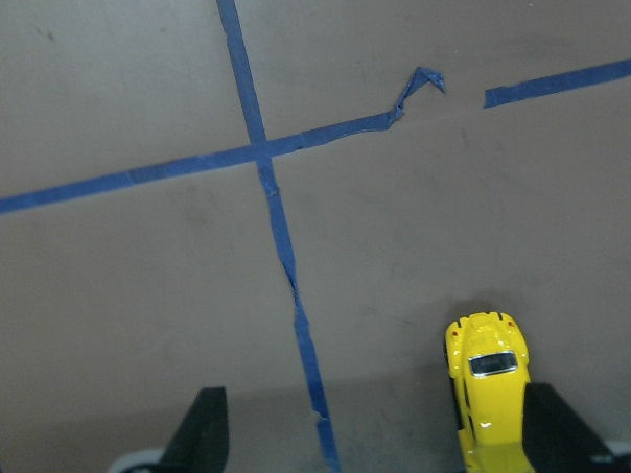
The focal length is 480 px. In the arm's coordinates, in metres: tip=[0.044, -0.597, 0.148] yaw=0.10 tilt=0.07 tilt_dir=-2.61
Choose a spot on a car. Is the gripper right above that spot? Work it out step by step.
Car: pixel (486, 347)
Where the gripper would land: (370, 287)
Error right in the image ≈ 0.065 m
Error up in the image ≈ -0.028 m
Image right, in the arm's axes = (cos(yaw), sin(yaw)) = (cos(0.10), sin(0.10)) = (0.995, 0.100)
Image up, in the arm's axes = (-sin(yaw), cos(yaw)) = (-0.100, 0.995)
Move = error right * image right + error up * image up = 0.065 * (0.995, 0.100) + (-0.028) * (-0.100, 0.995) = (0.067, -0.021) m
Target = tip + move = (0.044, -0.597) + (0.067, -0.021) = (0.111, -0.618) m
Length of the move = sqrt(0.067^2 + (-0.021)^2) = 0.070 m
Lined up (within 0.02 m)? 0.070 >= 0.02, so no
